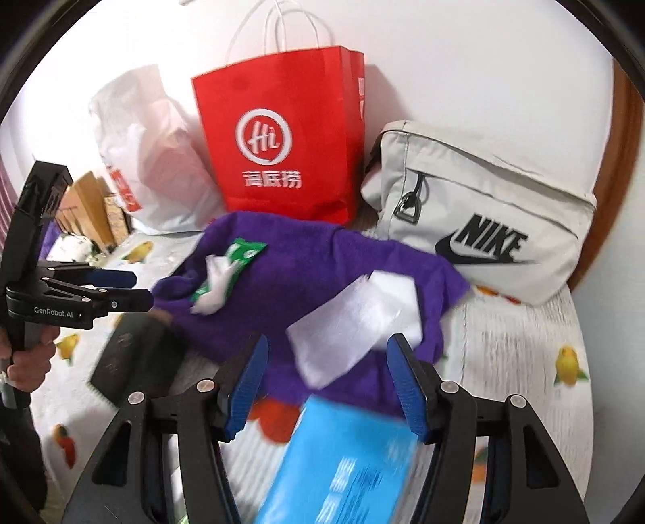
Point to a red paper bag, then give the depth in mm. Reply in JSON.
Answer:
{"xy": [282, 141], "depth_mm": 291}

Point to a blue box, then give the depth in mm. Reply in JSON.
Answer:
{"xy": [347, 464], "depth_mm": 129}

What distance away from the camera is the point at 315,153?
0.968 feet

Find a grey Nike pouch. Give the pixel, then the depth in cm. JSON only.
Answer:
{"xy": [484, 218], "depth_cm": 24.3}

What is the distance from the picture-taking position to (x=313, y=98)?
0.793ft

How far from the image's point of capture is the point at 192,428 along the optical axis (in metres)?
0.052

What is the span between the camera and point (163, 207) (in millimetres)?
349

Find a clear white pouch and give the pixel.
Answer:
(359, 323)

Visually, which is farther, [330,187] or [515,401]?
[330,187]

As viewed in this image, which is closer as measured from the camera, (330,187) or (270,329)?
(270,329)

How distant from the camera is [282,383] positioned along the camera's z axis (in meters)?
0.198

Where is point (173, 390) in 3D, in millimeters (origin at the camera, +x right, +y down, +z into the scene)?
(-173, 132, 218)

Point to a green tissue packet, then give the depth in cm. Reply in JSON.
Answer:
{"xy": [238, 258], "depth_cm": 34.4}

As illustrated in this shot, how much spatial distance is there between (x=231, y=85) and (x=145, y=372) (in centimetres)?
35.8

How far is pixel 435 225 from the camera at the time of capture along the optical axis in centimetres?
27.4

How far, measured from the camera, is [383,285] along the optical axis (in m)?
0.259

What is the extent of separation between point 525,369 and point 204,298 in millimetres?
397

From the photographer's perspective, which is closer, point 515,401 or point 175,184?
point 515,401

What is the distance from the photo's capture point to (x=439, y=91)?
278 millimetres

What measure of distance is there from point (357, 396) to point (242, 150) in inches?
13.61

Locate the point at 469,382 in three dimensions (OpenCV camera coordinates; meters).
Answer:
(0.149, 0.115, 0.212)

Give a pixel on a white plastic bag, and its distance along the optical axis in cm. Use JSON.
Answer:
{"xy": [153, 161], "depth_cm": 29.5}

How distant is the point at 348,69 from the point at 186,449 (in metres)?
0.349
